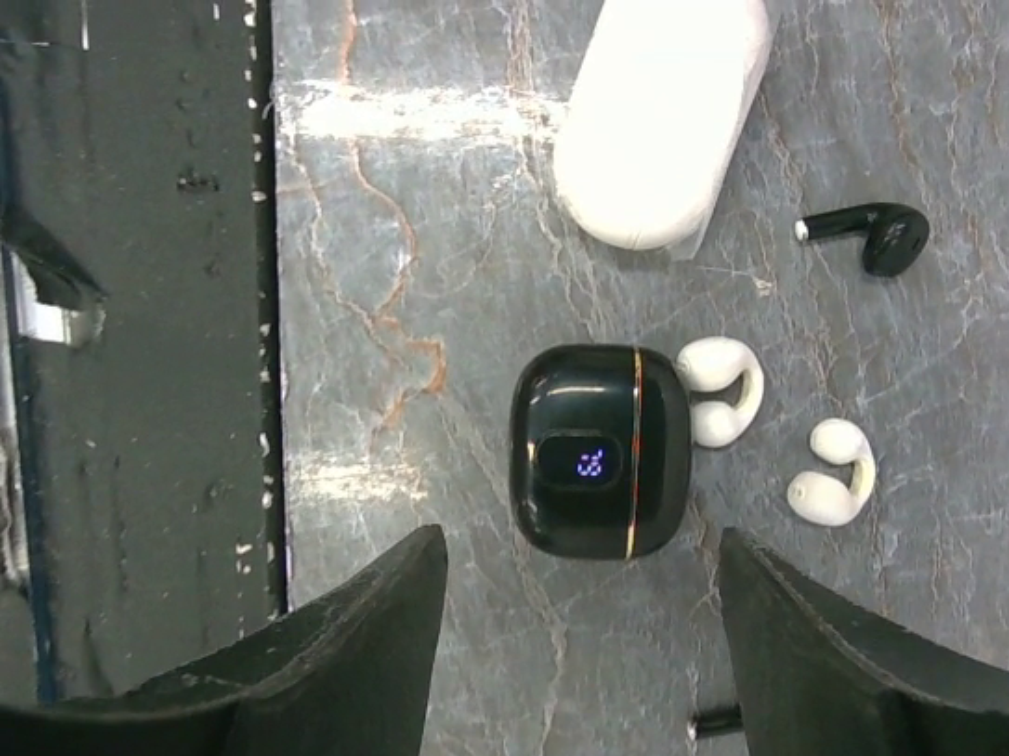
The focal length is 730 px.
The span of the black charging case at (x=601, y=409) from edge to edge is 0.043 metres.
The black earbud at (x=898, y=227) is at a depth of 0.178 metres.
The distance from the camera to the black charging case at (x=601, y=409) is 0.168 metres.
